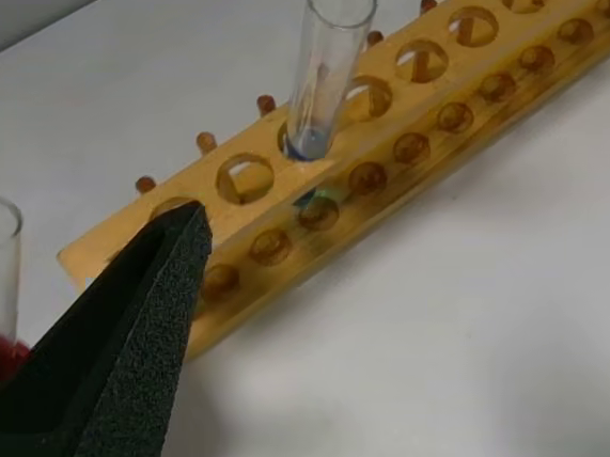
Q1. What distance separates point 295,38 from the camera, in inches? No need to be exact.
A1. Roughly 16 inches.

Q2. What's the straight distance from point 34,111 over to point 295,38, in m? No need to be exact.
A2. About 0.15 meters.

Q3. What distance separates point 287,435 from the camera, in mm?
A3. That's 316 millimeters.

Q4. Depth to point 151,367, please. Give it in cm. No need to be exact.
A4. Estimated at 10 centimeters.

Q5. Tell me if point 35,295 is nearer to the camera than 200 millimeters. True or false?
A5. False.

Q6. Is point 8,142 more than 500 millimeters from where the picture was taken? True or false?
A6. False.

